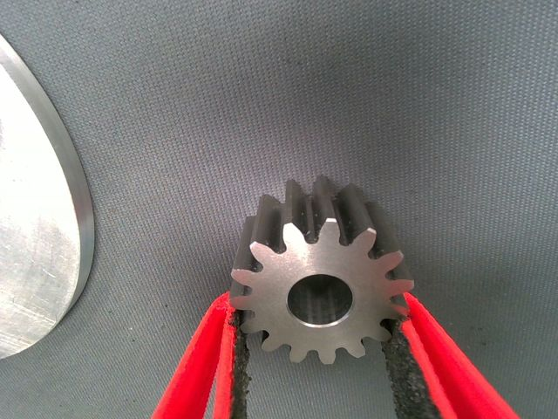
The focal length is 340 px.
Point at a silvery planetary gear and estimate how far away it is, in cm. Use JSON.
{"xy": [312, 303], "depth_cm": 8.4}
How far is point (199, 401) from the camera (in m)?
0.07
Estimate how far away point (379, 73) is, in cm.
7.6
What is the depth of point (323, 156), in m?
0.09
